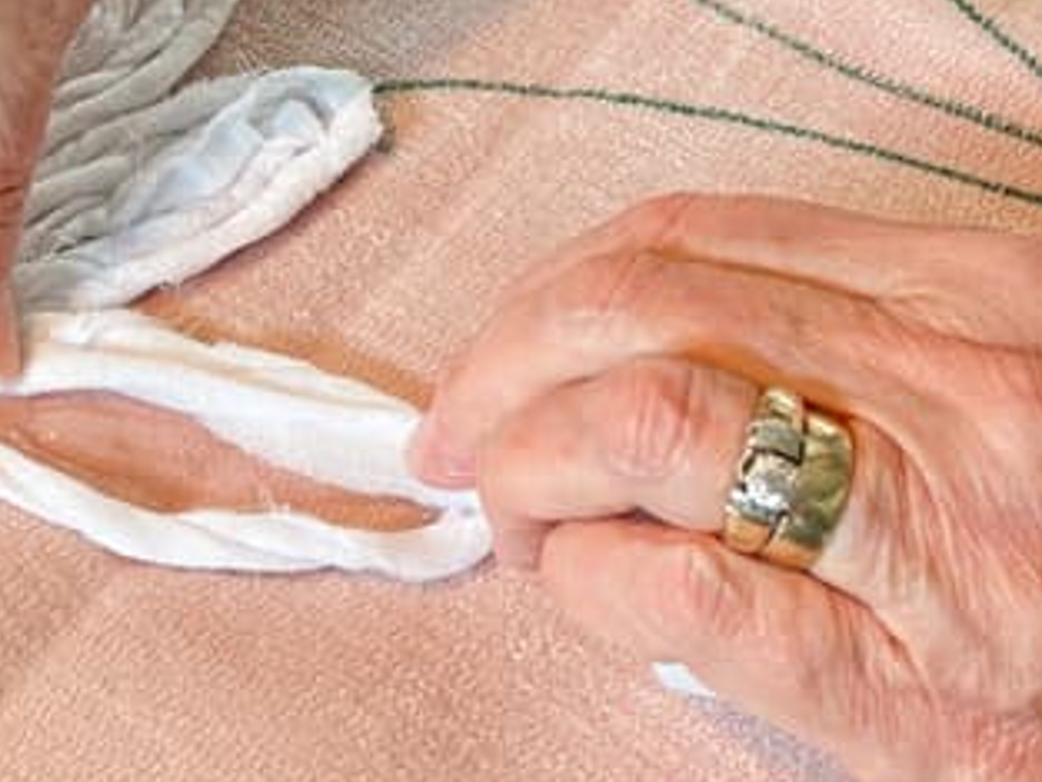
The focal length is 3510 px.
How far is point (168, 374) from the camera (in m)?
0.494
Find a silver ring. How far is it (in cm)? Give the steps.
Pixel: (787, 480)
Edge pixels: (774, 560), (803, 400)
Apparent size = √((803 − 774)² + (560 − 400)²) = 163 px
True size ≈ 2.0 cm
Depth = focal length × true size / apparent size = 3510 × 2.0 / 163 = 43.1 cm
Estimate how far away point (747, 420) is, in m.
0.429
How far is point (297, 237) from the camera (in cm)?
51.2
